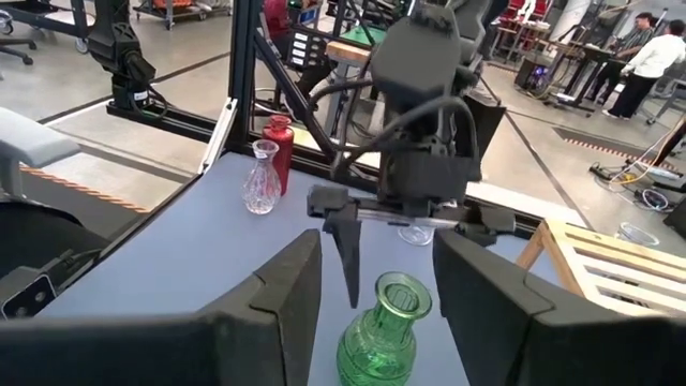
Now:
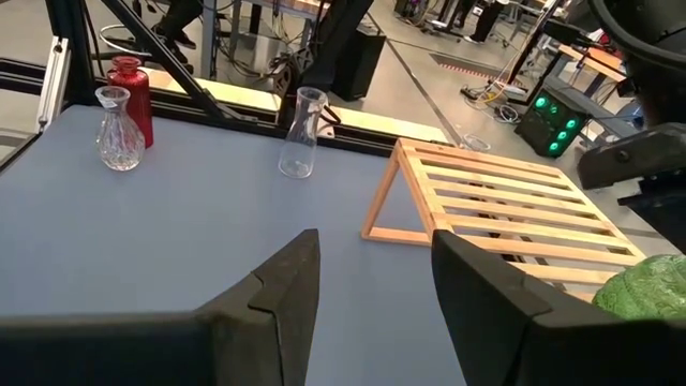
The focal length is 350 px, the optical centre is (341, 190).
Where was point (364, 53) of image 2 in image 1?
[482, 123]
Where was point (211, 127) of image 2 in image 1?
[337, 183]
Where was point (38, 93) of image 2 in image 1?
[206, 141]
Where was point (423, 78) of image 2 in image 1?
[544, 152]
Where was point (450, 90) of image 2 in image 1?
[577, 167]
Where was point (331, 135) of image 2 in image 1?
[453, 204]
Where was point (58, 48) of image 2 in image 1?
[229, 106]
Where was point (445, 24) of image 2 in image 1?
[573, 97]
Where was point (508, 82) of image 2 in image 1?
[654, 163]
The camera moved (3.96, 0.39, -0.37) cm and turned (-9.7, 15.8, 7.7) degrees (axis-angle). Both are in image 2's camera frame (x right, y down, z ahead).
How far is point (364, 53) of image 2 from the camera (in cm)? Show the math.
In image 1: (482, 123)
Lens distortion: small
Without the rotation = (482, 123) rotated by (9.7, -15.8, -7.7) degrees = (369, 53)
Parallax in x = 369 - 364 = 5 px, too small to triangulate
Depth: about 255.8 cm
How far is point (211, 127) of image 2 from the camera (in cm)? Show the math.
In image 1: (337, 183)
Lens distortion: small
Without the rotation = (337, 183) rotated by (9.7, -15.8, -7.7) degrees = (232, 129)
Parallax in x = 232 - 211 = 21 px
Pixels from centre = 232 - 341 = -109 px
Depth = (focal length * move right - pixels from centre * move ahead) / parallax = (350 * 3.96 - (-109) * (-0.37)) / 21 = (1386 - 40.33) / 21 = 1345.67 / 21 = 64.1 cm
